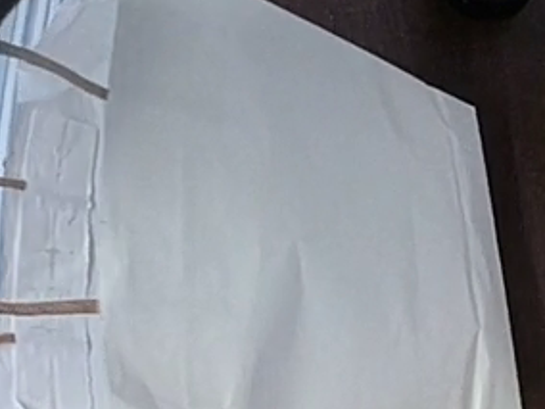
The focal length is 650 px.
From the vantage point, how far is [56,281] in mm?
464

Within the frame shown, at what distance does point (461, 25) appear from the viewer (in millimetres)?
527

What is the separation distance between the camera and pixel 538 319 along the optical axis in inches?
18.13

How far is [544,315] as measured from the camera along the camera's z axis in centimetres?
46.1

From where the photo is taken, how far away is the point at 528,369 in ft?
1.478

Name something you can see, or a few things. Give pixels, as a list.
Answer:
- paper bag (300, 240)

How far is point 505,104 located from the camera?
507mm

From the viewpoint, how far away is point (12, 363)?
0.453 metres

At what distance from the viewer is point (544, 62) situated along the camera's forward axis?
518mm
